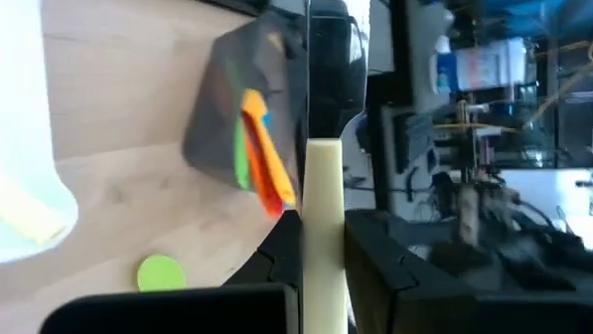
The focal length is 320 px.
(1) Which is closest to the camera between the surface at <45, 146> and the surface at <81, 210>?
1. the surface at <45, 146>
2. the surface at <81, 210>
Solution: 1
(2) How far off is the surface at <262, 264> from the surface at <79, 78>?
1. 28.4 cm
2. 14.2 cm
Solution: 1
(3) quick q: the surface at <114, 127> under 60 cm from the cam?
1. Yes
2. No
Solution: 1
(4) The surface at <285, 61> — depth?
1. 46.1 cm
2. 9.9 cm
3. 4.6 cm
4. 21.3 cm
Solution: 1
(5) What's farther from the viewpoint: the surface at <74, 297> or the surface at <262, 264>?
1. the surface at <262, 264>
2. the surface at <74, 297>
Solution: 2
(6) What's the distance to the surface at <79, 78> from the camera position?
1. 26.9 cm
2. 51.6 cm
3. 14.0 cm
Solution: 1
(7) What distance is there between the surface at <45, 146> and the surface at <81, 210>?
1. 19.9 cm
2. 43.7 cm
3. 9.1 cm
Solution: 3
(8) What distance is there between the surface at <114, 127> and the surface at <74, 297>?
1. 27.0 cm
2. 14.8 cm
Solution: 2
